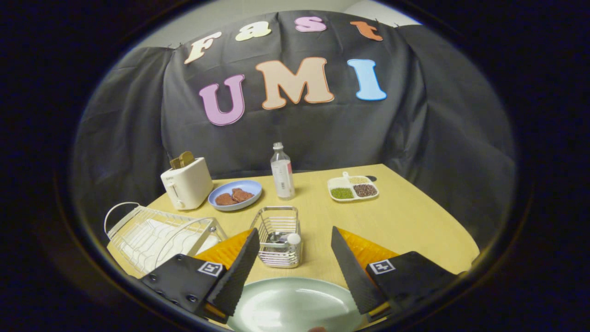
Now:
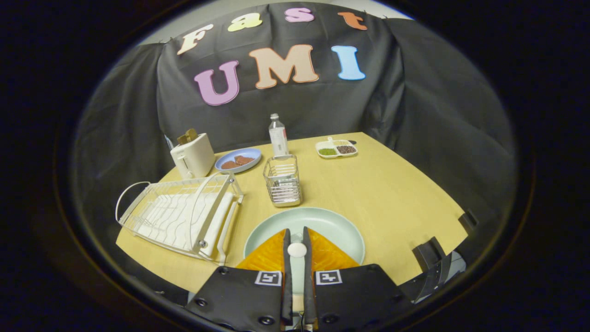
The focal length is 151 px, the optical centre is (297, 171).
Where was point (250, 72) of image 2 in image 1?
[256, 88]
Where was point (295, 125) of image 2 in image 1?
[306, 154]
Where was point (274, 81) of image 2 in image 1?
[283, 100]
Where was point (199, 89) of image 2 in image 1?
[203, 105]
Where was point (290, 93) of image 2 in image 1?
[301, 115]
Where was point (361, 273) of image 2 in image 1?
on the gripper
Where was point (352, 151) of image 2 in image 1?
[372, 193]
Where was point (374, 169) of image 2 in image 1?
[399, 218]
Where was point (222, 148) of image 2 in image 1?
[223, 175]
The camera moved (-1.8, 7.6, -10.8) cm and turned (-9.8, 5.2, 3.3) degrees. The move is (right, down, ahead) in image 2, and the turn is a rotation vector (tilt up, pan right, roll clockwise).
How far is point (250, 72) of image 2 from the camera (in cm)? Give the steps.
Match in image 1: (256, 88)
Lens distortion: too large to triangulate
Estimated depth ~ 62.2 cm
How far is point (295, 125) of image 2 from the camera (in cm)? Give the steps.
Match in image 1: (306, 154)
Lens distortion: too large to triangulate
Estimated depth ~ 81.7 cm
